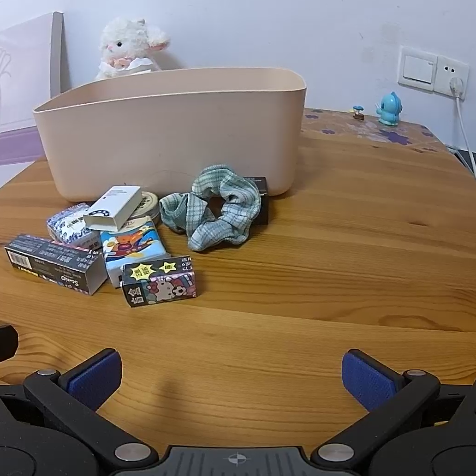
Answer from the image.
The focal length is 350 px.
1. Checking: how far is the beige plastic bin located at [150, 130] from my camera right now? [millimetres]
292 mm
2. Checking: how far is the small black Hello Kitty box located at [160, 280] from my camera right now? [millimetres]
231 mm
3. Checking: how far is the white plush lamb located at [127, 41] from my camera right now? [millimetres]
550 mm
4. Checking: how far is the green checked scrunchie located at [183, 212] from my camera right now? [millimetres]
281 mm
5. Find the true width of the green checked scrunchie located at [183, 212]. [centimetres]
7.1 cm
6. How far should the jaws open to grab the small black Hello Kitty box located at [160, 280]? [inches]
1.2 in
